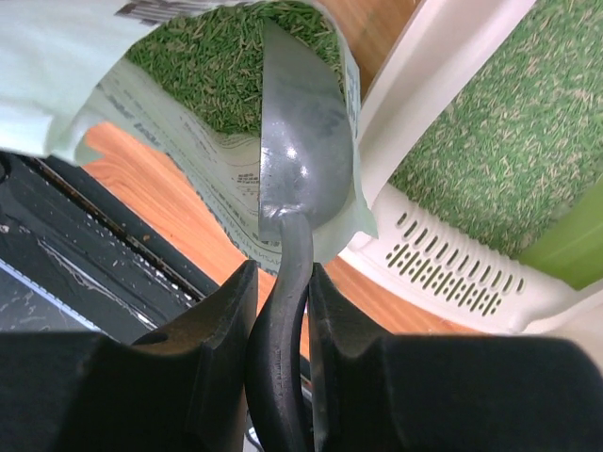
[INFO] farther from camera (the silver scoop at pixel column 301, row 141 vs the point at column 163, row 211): The point at column 163, row 211.
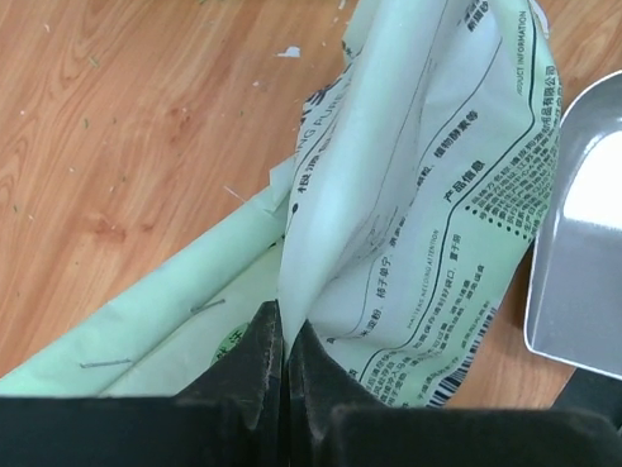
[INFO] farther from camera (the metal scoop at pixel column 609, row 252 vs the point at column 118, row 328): The metal scoop at pixel column 609, row 252.
